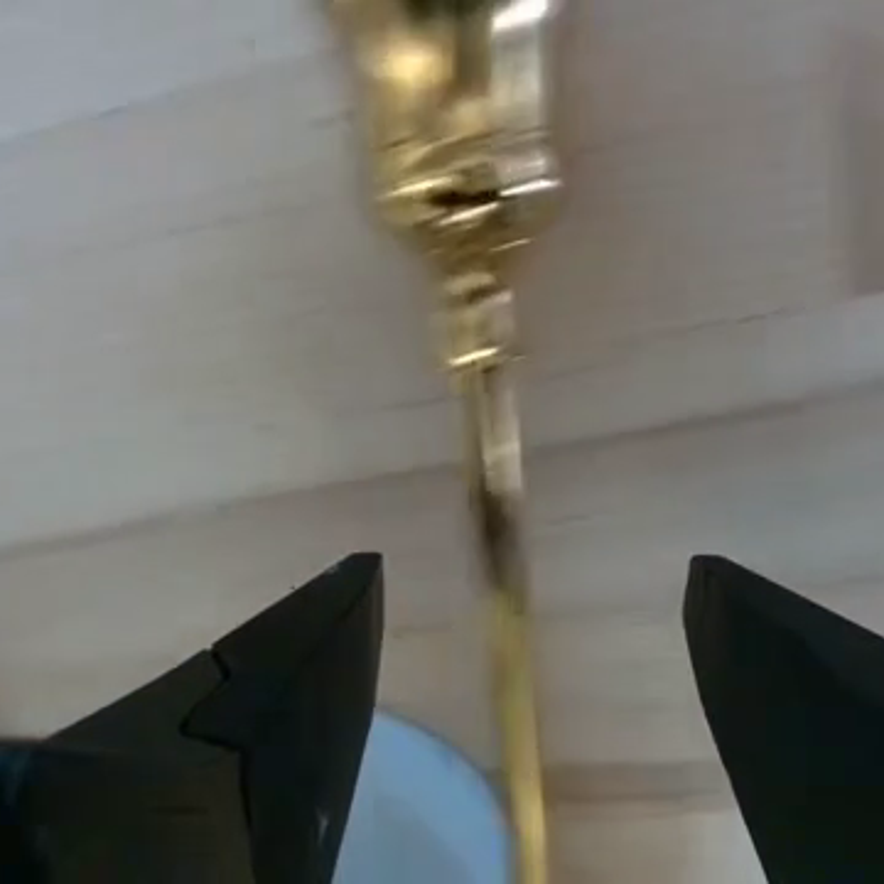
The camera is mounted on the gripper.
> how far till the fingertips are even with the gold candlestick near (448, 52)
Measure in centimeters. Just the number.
1.2
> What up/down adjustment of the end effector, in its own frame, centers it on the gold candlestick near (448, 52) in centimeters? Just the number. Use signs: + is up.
+6.8
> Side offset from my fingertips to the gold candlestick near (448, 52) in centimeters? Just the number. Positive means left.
+1.1
